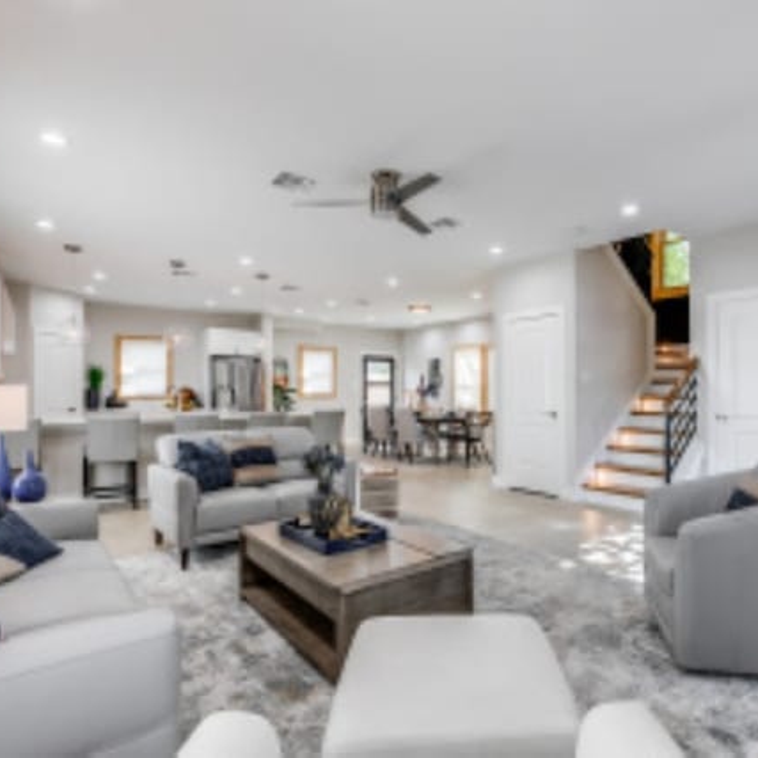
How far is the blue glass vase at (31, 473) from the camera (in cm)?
304.5
